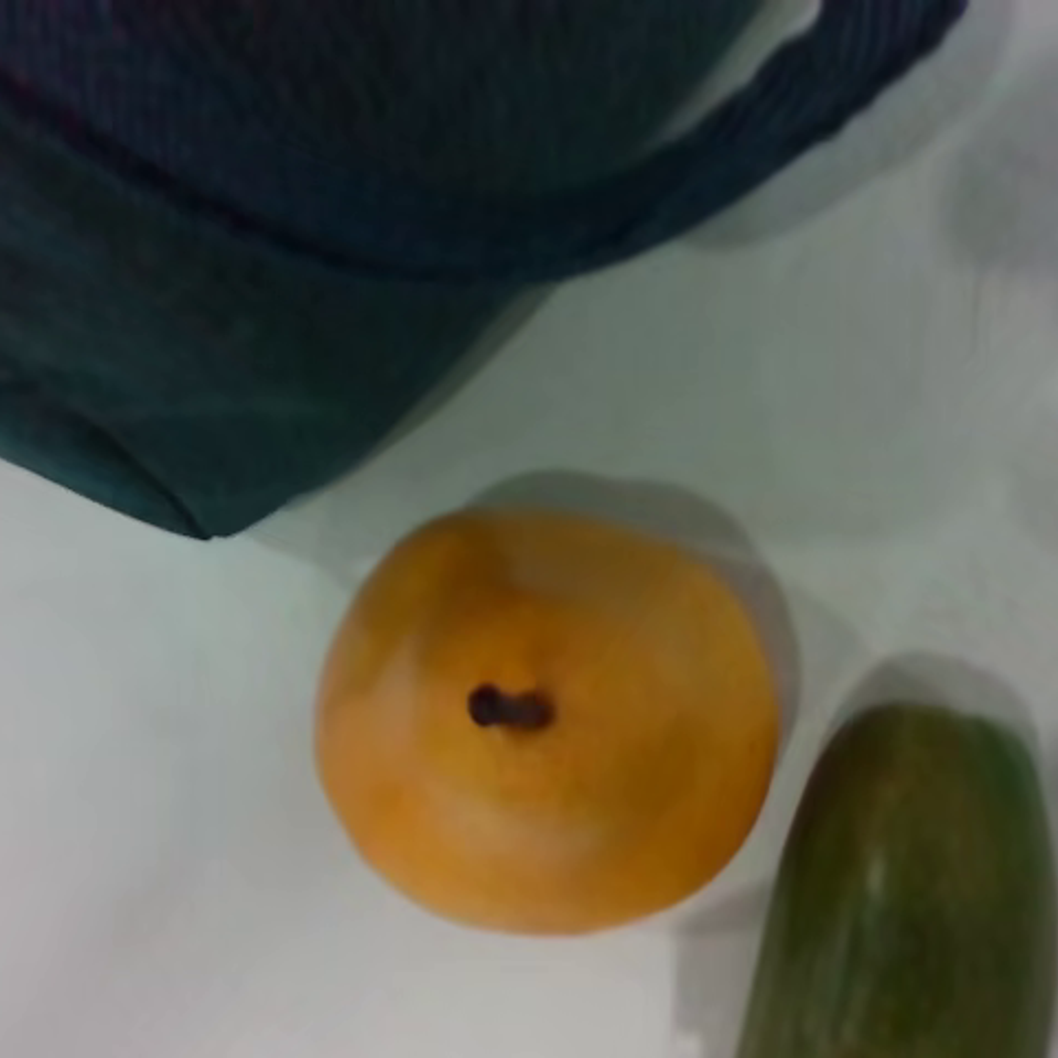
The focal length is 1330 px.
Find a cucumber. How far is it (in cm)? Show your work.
Position in the image: (911, 946)
Opposite edges: (776, 881), (1054, 881)
Apparent size = 1054 - 776 = 278 px
Real size ≈ 4.4 cm
Distance = focal length * real size / apparent size = 1330 * 4.4 / 278 = 21.1 cm
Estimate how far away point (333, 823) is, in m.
0.275
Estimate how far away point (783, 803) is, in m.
0.257
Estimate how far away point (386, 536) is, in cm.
28.0
